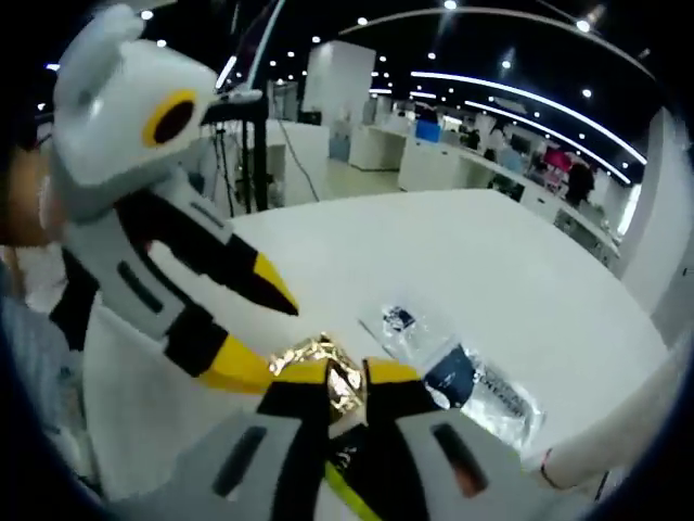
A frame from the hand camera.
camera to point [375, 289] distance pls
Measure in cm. Point [375, 289] sits about 18.0 cm away.
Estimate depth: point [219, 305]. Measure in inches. Roughly 5.9 in.
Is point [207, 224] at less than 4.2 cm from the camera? no
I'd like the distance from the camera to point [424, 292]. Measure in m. I'd say 0.181 m.
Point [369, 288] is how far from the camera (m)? It's 0.180 m away.
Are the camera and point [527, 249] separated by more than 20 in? no
